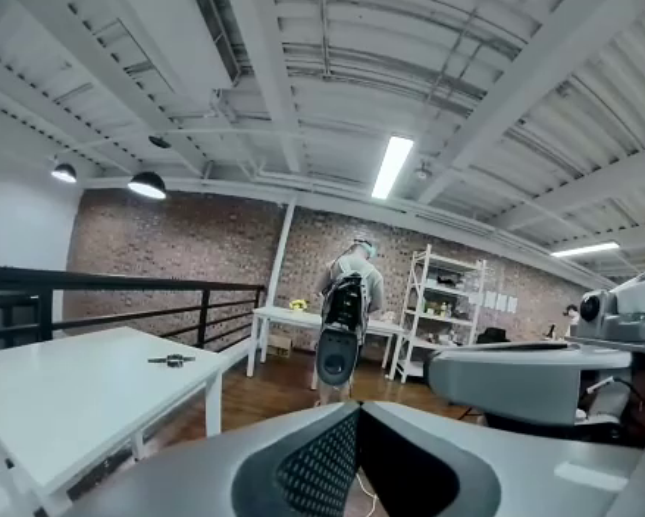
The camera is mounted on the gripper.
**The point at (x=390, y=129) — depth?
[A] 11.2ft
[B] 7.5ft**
[B] 7.5ft

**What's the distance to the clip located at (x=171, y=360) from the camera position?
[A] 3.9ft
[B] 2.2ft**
[B] 2.2ft

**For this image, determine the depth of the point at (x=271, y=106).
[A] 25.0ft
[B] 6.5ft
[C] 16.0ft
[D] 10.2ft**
[B] 6.5ft

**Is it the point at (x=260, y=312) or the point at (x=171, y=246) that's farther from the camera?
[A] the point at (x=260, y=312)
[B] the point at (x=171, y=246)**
[B] the point at (x=171, y=246)

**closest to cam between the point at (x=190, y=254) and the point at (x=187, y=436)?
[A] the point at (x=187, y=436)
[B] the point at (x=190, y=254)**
[A] the point at (x=187, y=436)

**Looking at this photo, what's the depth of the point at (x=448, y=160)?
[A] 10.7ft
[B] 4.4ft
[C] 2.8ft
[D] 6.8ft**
[D] 6.8ft

